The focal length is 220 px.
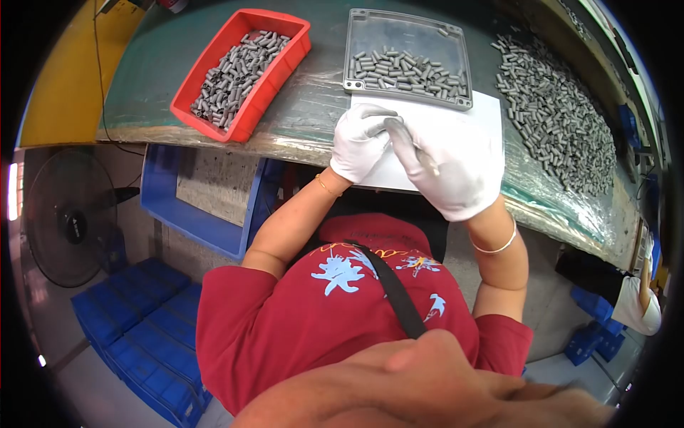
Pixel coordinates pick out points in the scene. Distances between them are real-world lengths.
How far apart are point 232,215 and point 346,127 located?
654mm

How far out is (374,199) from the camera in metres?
1.026

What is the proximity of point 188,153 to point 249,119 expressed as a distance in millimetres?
681

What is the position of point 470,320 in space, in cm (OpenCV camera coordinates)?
(14.4, 11.7, 19.8)

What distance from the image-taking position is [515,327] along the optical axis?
0.180 metres

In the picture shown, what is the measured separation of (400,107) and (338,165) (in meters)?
0.156

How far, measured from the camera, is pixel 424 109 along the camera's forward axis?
12.75 inches

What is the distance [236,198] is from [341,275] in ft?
2.188

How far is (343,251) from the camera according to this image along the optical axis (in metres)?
0.245

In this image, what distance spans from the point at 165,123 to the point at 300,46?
36.7cm

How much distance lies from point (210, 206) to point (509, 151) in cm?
96.4

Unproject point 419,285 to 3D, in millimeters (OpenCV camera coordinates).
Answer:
(83, 75, 222)

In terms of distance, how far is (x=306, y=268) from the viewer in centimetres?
23.2

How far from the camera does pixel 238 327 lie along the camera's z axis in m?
0.178

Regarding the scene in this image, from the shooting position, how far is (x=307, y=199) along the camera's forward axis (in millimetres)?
323

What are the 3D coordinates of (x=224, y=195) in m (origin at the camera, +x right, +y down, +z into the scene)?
(-0.454, -0.084, 0.743)

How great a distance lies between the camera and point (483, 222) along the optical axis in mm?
173

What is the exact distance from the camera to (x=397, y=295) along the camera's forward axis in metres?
0.218
